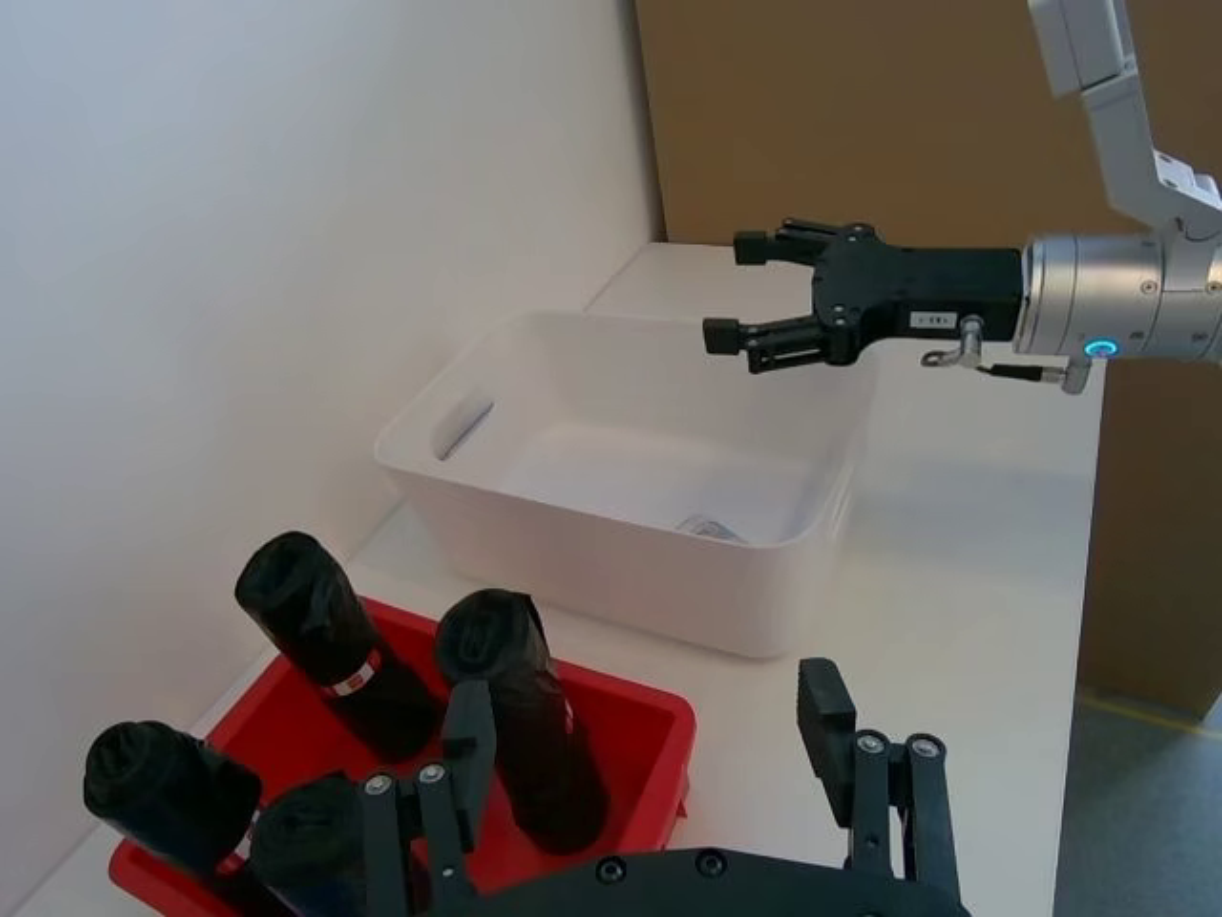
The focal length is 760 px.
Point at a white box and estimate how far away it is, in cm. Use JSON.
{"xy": [558, 453], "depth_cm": 63.5}
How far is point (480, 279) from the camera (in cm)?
67.3
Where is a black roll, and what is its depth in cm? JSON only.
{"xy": [489, 639], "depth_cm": 30.2}
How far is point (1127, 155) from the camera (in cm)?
28.9
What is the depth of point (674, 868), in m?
0.13
